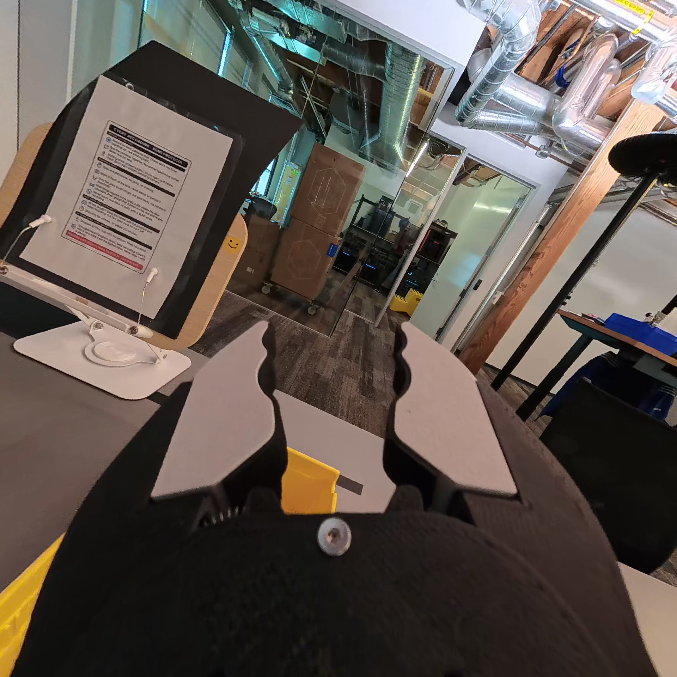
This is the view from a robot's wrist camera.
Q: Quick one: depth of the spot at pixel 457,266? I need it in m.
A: 4.30
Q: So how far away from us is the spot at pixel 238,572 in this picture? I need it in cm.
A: 5
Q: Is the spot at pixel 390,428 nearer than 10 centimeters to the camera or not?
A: Yes
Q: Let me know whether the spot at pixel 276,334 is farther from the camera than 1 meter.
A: Yes
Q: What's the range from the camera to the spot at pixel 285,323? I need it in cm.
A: 287
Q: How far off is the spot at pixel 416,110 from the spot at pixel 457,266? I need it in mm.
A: 2506
